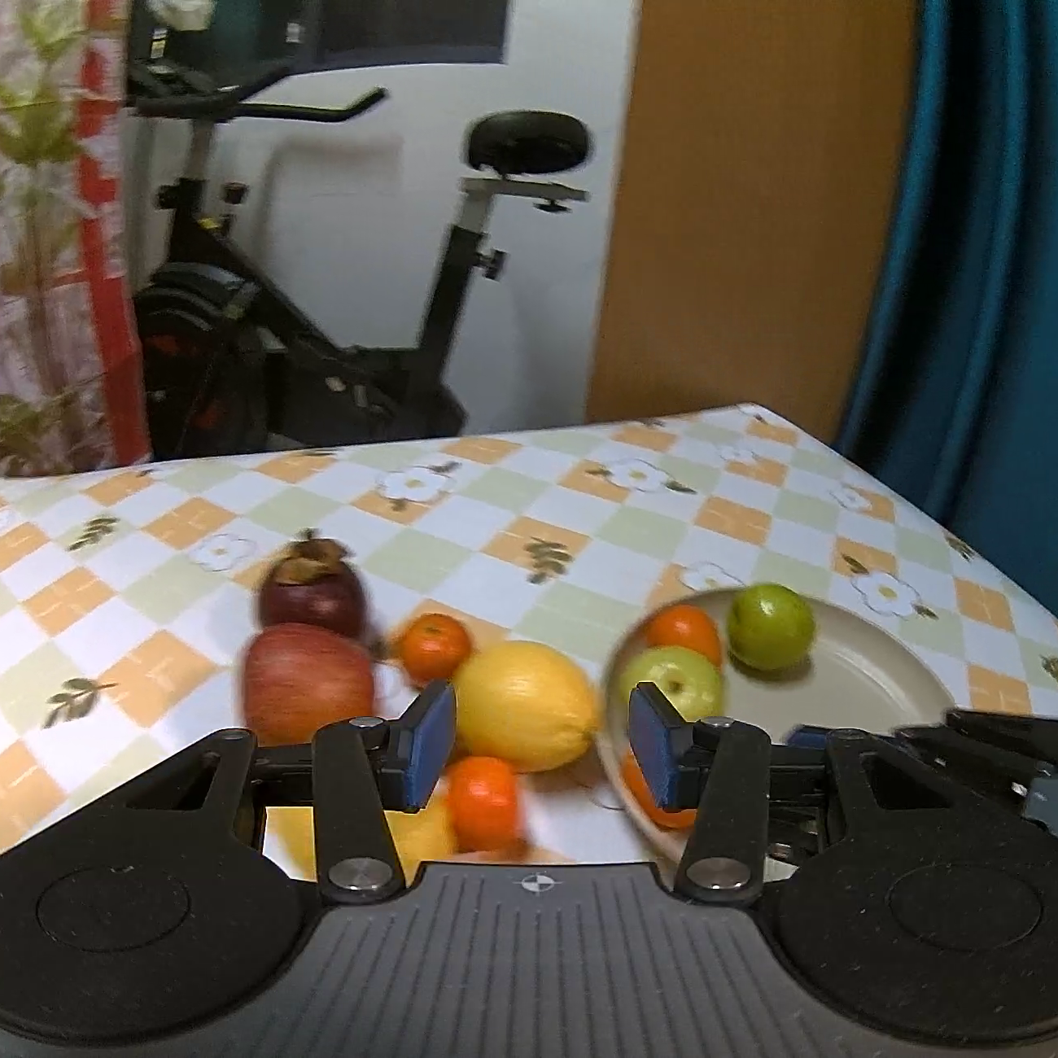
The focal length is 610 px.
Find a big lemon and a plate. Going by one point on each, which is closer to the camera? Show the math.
Big lemon: at (526, 706), depth: about 22.3 cm
Plate: at (860, 677), depth: about 29.9 cm
Compare the depths: 22.3 < 29.9
Closer to the camera: big lemon
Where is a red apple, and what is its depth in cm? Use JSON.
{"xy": [308, 677], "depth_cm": 20.8}
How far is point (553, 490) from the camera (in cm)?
45.5
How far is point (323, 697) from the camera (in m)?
0.21
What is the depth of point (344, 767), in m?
0.09
